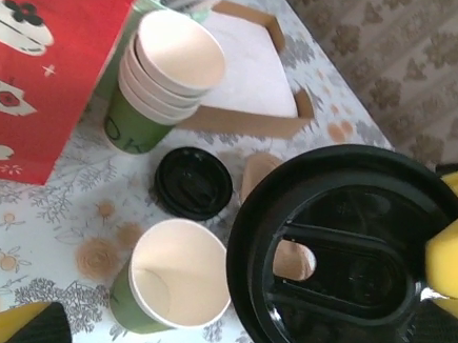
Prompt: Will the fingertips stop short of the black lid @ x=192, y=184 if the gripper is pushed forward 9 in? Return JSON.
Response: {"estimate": true}

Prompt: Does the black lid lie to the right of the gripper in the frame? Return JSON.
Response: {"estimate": false}

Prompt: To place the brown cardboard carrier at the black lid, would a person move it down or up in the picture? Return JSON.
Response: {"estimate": "down"}

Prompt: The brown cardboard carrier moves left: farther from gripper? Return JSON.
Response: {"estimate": true}

